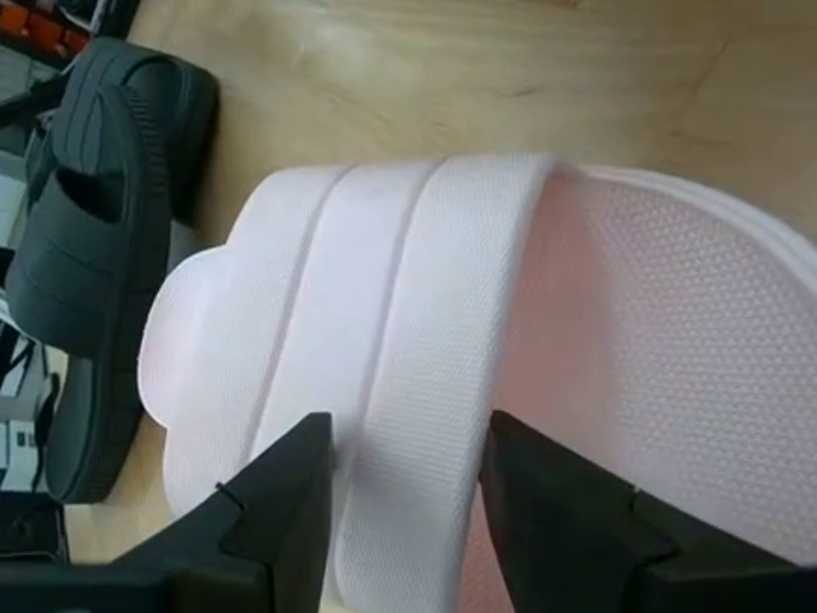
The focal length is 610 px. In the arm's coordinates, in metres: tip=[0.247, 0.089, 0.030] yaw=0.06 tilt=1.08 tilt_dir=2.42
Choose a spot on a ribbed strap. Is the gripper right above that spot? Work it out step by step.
Ribbed strap: pixel (420, 291)
Where the gripper would land: (403, 435)
Gap right in the picture ≈ 0.012 m
Gap up in the picture ≈ 0.022 m
Picture right, in the arm's axes = (cos(yaw), sin(yaw)) = (cos(0.06), sin(0.06)) = (0.998, 0.060)
Picture up, in the arm's axes = (-sin(yaw), cos(yaw)) = (-0.060, 0.998)
Move = gap right * picture right + gap up * picture up = 0.012 * (0.998, 0.060) + 0.022 * (-0.060, 0.998) = (0.011, 0.023) m
Goal = tip + move = (0.247, 0.089) + (0.011, 0.023) = (0.258, 0.112) m
Length of the move = sqrt(0.011^2 + 0.023^2) = 0.025 m
Lined up (within 0.02 m)? 0.025 >= 0.02, so no
